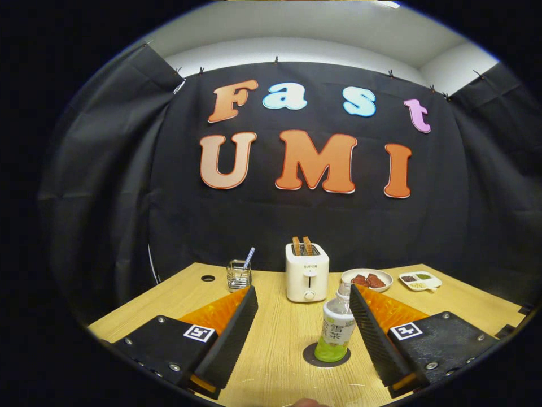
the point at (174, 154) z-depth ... 88 cm
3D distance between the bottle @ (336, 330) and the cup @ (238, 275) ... 41 cm
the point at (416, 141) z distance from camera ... 73 cm
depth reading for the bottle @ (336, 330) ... 19 cm
